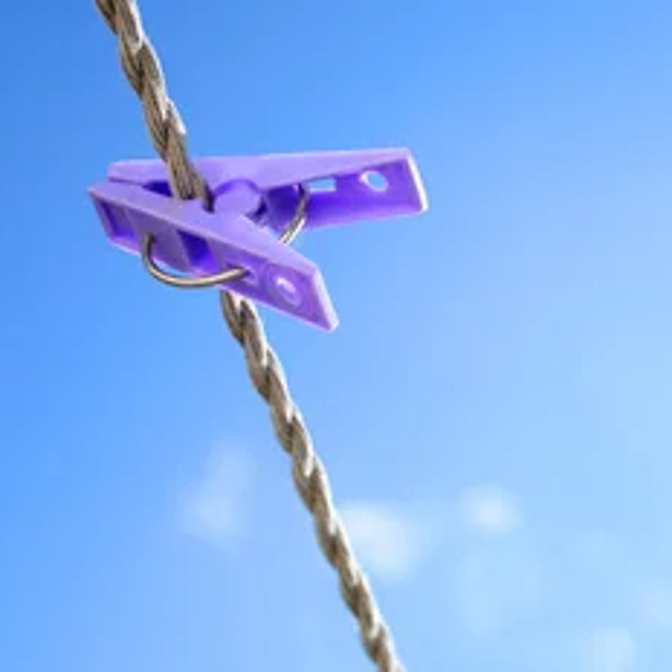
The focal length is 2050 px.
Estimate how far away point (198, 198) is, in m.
0.361
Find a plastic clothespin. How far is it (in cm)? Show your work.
Position in the image: (253, 218)
Edges: (108, 233), (424, 204)
Apparent size = sqrt((424 - 108)^2 + (233 - 204)^2) = 317 px
Physical size ≈ 5.7 cm
Distance from the camera = focal length * physical size / apparent size = 2050 * 5.7 / 317 = 36.9 cm
